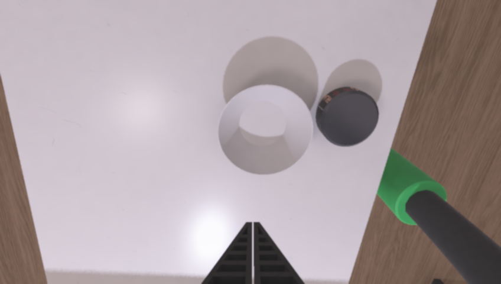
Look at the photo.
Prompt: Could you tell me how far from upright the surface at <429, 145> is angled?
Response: 90 deg.

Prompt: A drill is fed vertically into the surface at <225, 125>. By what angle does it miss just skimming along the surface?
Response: 35 deg.

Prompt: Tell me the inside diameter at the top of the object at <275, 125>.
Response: 13.0 centimeters.

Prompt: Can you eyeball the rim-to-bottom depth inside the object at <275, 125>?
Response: 4.1 centimeters.

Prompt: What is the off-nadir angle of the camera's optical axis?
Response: 22 deg.

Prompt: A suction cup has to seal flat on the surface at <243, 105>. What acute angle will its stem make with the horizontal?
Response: 39 deg.

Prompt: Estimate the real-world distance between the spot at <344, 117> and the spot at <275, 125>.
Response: 10.2 centimeters.

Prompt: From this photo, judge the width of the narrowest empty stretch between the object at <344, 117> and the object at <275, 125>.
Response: 2.0 centimeters.

